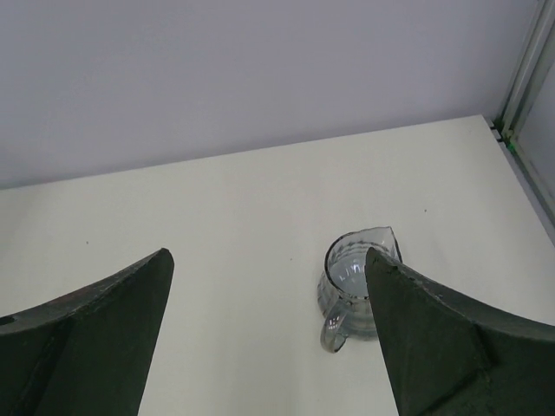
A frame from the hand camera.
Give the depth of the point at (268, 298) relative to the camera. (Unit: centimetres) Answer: Roughly 43.8 cm.
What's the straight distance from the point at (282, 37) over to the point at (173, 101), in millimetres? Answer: About 200 mm, straight-line.
